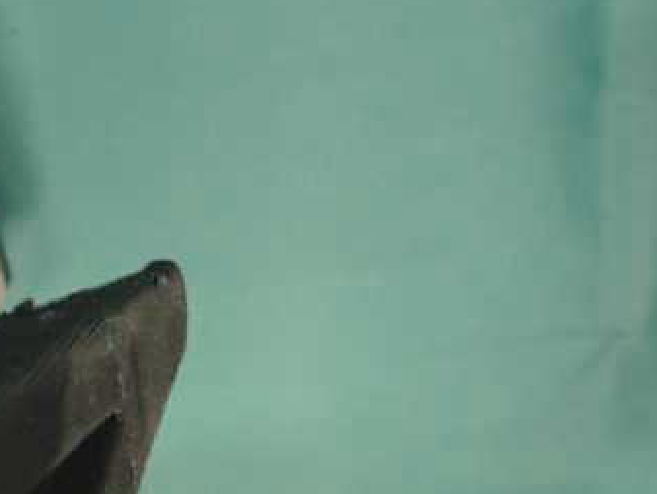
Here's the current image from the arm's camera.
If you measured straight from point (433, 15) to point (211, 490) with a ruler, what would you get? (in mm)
About 192 mm.
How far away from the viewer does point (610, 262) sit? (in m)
Estimated at 0.418 m.
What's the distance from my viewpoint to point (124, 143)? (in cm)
The depth is 39.6 cm.
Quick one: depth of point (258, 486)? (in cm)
Around 46.6 cm.
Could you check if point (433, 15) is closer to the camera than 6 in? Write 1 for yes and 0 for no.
0
